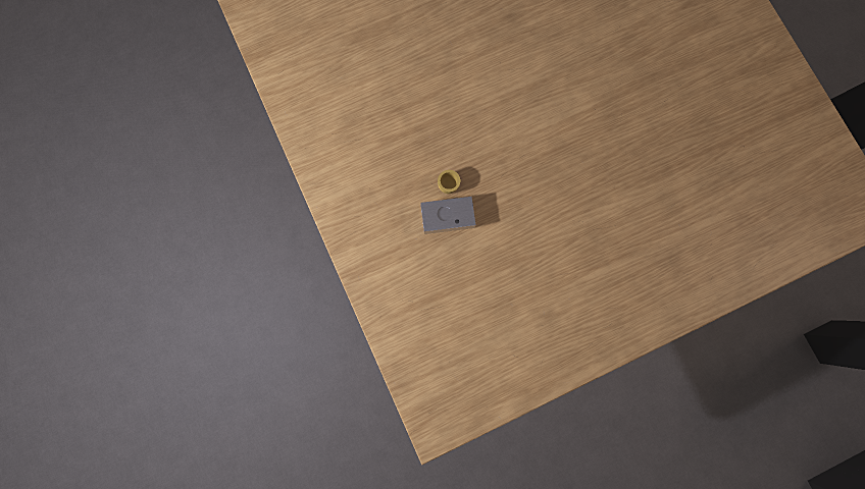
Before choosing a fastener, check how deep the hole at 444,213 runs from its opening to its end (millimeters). 3 mm
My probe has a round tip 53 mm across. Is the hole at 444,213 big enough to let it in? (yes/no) No
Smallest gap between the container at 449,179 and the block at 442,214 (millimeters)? 14 mm
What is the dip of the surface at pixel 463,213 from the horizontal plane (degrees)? 0°
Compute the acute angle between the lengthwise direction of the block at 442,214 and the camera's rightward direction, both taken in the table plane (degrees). 7°
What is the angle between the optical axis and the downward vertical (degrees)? 8°
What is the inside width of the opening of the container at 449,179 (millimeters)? 32 mm
